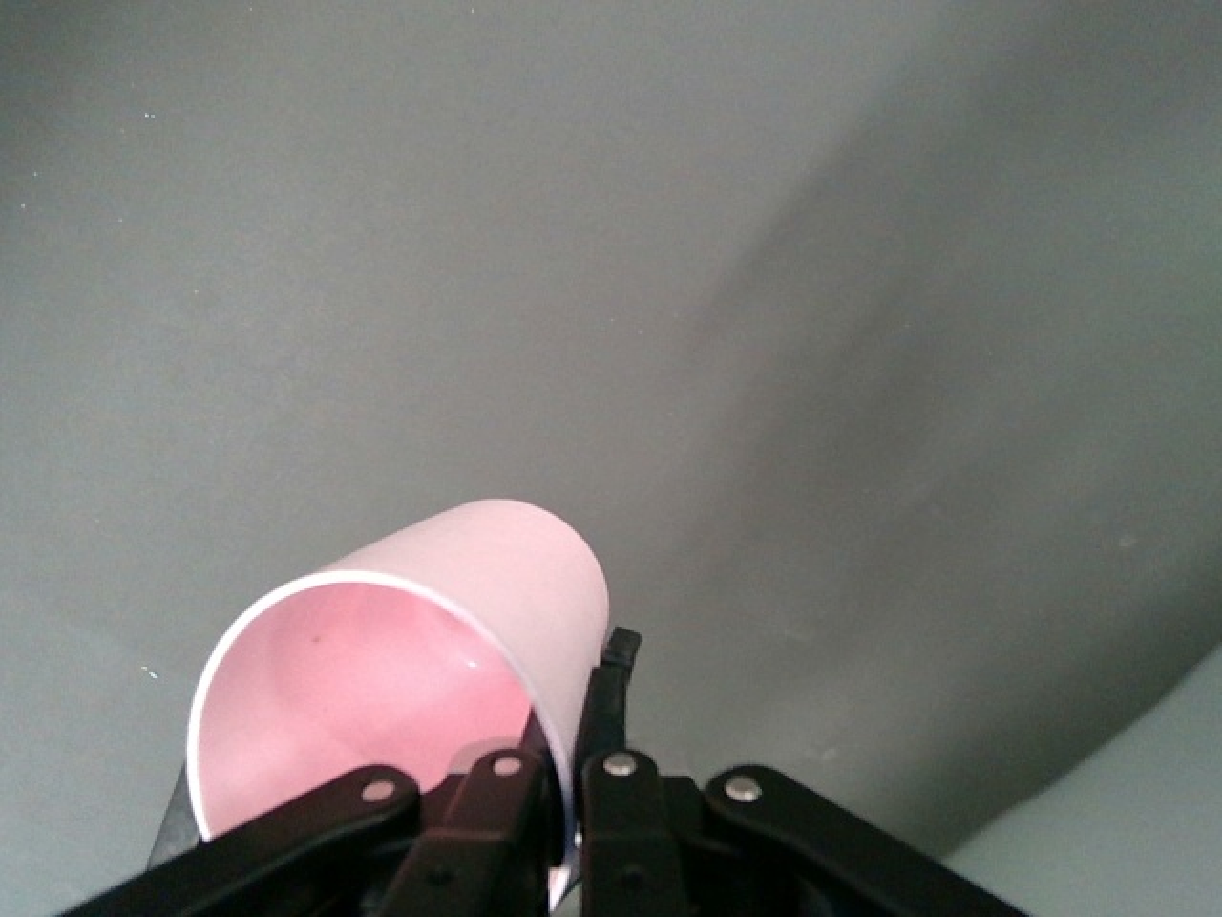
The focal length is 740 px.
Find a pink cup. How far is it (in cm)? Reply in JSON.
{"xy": [409, 658], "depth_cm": 18.6}
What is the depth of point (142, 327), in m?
0.501
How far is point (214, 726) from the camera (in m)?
0.134
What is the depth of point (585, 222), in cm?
49.2
